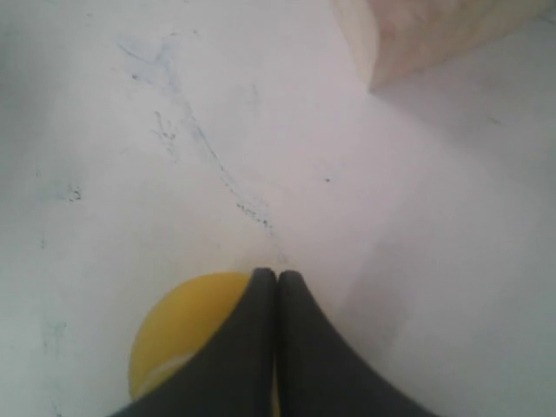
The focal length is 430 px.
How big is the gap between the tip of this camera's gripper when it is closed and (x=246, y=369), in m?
0.050

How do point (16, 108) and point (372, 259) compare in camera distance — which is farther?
point (16, 108)

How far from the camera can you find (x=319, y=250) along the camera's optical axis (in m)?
0.170

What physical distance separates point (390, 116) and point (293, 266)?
0.070 meters

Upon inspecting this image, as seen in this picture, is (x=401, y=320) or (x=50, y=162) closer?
(x=401, y=320)

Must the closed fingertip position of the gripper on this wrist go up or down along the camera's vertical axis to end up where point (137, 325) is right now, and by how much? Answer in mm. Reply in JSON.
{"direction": "down", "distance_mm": 25}

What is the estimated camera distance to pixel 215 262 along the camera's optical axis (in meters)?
0.177

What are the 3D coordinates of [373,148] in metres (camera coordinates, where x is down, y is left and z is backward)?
(-0.016, -0.037, -0.166)

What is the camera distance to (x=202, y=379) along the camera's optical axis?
6.8 cm

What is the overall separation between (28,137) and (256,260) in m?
0.114

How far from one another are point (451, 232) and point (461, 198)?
0.013 m

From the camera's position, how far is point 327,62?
16.8 centimetres

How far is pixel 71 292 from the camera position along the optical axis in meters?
0.188

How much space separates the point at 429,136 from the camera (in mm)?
163

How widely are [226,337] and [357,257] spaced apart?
95mm

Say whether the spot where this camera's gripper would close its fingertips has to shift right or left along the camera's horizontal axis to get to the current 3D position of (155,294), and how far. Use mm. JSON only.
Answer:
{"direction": "left", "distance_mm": 50}

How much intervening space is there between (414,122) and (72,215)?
14.8 cm

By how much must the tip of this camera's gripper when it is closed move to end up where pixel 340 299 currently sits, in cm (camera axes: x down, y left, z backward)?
(1.1, -2.6, -4.8)

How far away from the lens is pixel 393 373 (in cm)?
16.4

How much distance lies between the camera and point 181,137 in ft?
0.585

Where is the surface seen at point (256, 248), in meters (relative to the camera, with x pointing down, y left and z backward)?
(0.024, 0.008, -0.174)

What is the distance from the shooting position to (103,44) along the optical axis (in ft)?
0.600

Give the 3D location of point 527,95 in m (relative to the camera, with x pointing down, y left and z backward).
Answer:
(-0.034, -0.092, -0.158)
